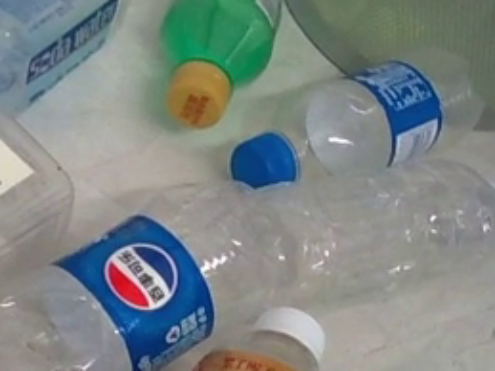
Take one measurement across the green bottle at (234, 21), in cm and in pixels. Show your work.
True span ≈ 5.6 cm
Opposite edges: (171, 5), (275, 32)
Span in the image = √((275 − 171)² + (32 − 5)²) = 107 px
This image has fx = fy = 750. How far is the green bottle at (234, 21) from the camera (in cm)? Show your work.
Depth = focal length × true span ÷ span in the image = 750 × 5.6 ÷ 107 = 39.3 cm
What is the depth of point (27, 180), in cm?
27.5
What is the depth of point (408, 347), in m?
0.365
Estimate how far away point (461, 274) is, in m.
0.405
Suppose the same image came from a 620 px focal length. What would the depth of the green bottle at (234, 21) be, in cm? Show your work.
Depth = focal length × true span ÷ span in the image = 620 × 5.6 ÷ 107 = 32.4 cm
